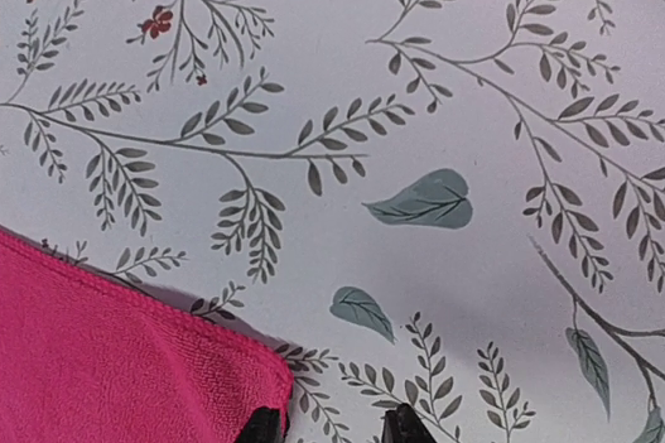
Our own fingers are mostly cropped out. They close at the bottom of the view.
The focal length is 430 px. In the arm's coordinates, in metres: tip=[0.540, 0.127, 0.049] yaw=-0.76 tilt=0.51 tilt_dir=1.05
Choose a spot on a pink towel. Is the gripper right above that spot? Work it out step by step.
Pink towel: at (73, 391)
Going straight down, the gripper lands at: (347, 373)
Error right in the picture ≈ -0.112 m
Error up in the picture ≈ -0.019 m
Picture right, in the arm's axes = (cos(yaw), sin(yaw)) = (cos(-0.76), sin(-0.76)) = (0.725, -0.689)
Picture up, in the arm's axes = (-sin(yaw), cos(yaw)) = (0.689, 0.725)
Move = error right × picture right + error up × picture up = -0.112 × (0.725, -0.689) + (-0.019) × (0.689, 0.725) = (-0.094, 0.063) m
Goal = tip + move = (0.540, 0.127) + (-0.094, 0.063) = (0.446, 0.190) m
Distance to move = √((-0.094)² + 0.063²) = 0.113 m
Lined up (within 0.02 m)? 0.113 ≥ 0.02, so no
